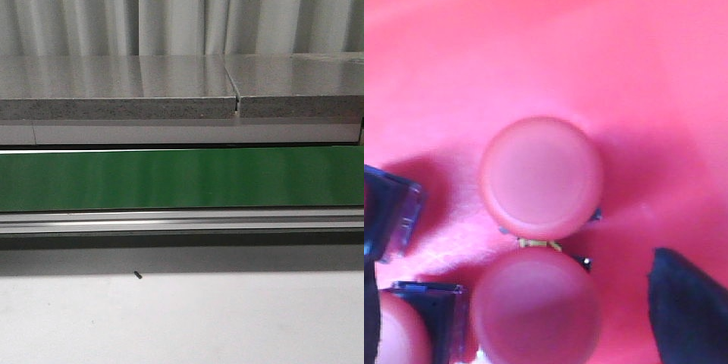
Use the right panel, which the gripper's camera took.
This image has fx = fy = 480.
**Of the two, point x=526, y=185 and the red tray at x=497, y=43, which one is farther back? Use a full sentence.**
Between point x=526, y=185 and the red tray at x=497, y=43, the object deeper in the scene is the red tray at x=497, y=43.

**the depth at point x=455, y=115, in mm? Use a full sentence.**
Measured from the camera, point x=455, y=115 is 227 mm away.

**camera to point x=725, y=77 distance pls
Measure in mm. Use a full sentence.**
From where the picture was taken, point x=725, y=77 is about 224 mm away.

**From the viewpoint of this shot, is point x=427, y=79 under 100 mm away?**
nope

